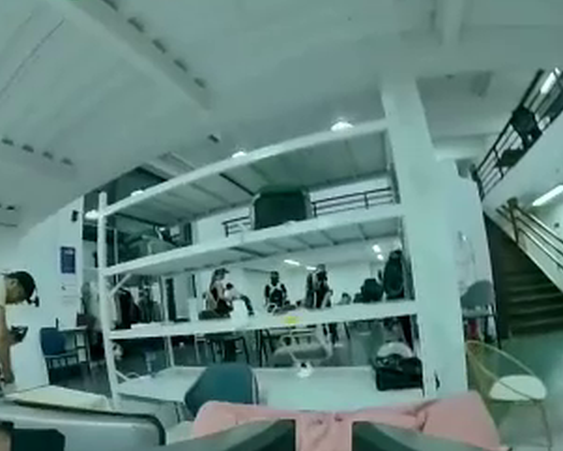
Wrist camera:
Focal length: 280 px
### If I'm looking through this camera, how far away is point (x=408, y=182)? [m] Roughly is fine.
Approx. 1.2 m

### Can you tell how far point (x=477, y=64) is from the camera? [m] Roughly is fine.
Approx. 1.7 m

### Where in the image do you see any seat, and how far from the camera (in m)?
(x=322, y=427), 0.5 m

